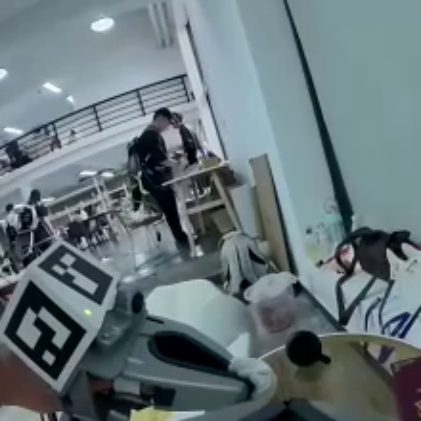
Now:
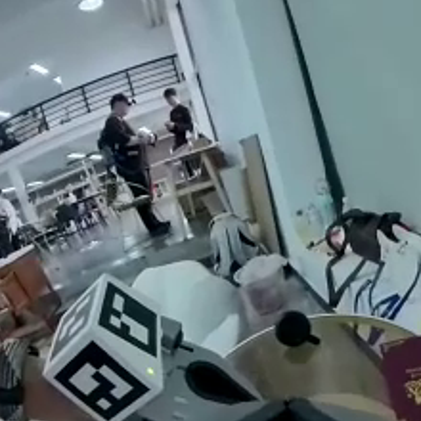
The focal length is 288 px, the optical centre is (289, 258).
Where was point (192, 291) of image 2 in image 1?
[203, 310]
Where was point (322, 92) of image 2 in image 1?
[330, 113]
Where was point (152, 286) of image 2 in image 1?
[163, 303]
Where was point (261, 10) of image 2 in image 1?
[268, 32]
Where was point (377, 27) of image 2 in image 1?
[383, 49]
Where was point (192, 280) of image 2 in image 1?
[203, 298]
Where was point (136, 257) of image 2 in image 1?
[147, 274]
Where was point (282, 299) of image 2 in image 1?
[292, 317]
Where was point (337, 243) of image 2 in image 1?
[347, 262]
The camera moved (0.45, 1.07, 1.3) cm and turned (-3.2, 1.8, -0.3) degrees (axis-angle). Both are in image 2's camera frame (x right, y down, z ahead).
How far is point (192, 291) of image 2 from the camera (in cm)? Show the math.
Same point in image 1: (203, 310)
Lens distortion: small
Without the rotation = (203, 310) rotated by (3.2, -1.8, 0.3) degrees = (194, 293)
Parallax in x = 194 - 192 = 2 px, too small to triangulate
Depth ≈ 124.8 cm
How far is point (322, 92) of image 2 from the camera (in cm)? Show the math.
Same point in image 1: (330, 113)
Lens distortion: too large to triangulate
Depth ≈ 124.1 cm
